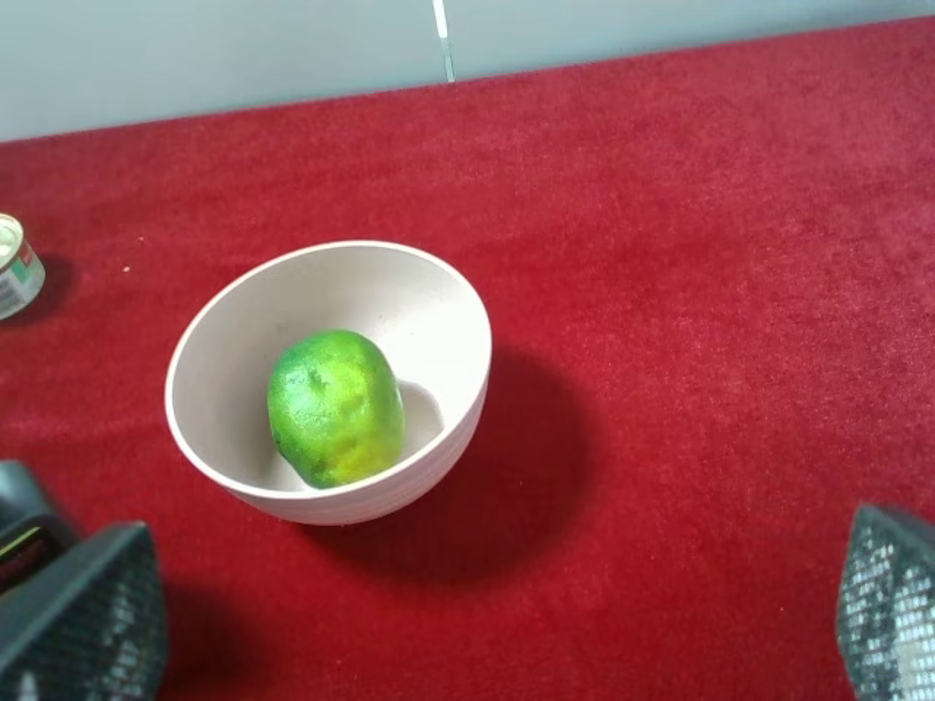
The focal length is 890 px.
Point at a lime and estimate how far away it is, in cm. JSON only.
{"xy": [335, 408], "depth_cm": 40.2}
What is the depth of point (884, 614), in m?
0.114
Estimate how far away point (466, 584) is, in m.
0.403
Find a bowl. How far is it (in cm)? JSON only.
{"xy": [439, 292], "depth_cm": 44.2}
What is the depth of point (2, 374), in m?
0.514
